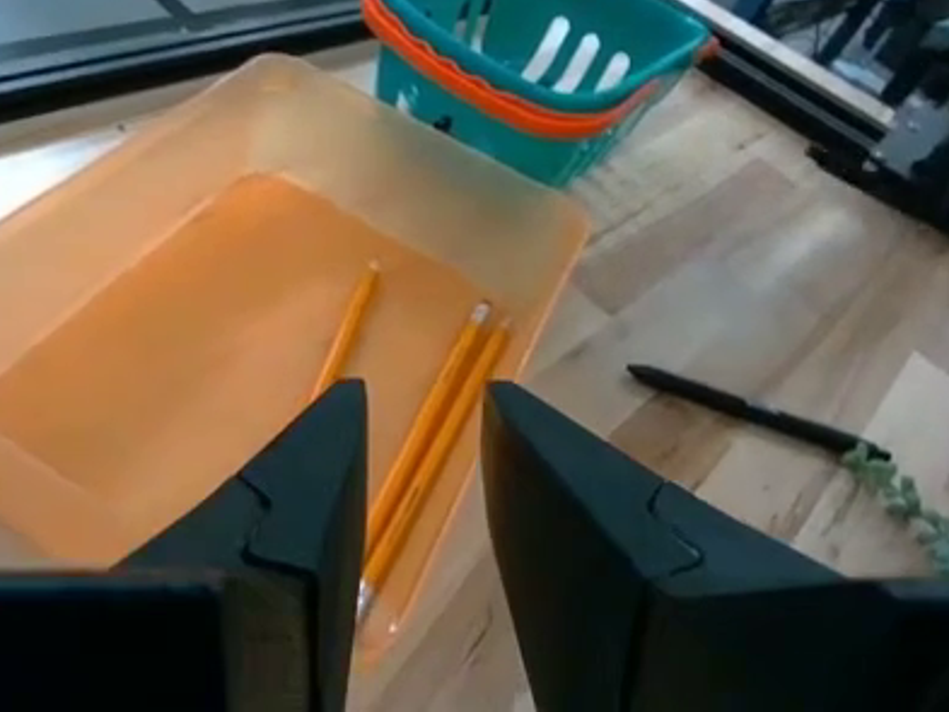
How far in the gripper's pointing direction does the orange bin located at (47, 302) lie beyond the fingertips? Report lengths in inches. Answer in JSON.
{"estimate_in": 7.8}

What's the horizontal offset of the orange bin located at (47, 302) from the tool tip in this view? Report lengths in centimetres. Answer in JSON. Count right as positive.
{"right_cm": -14.0}

